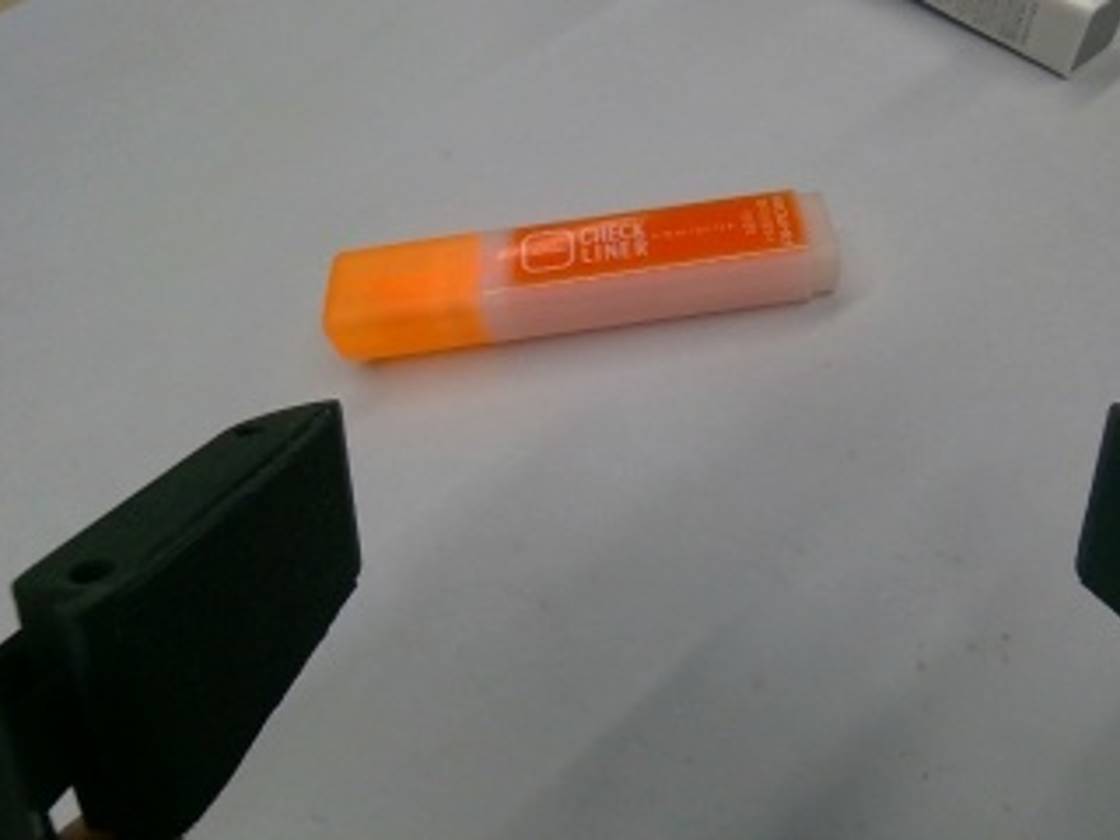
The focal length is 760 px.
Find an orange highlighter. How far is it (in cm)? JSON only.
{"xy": [495, 288], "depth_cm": 17.0}
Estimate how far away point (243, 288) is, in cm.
20.7
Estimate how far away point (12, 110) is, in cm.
27.1
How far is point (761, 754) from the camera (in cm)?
13.0
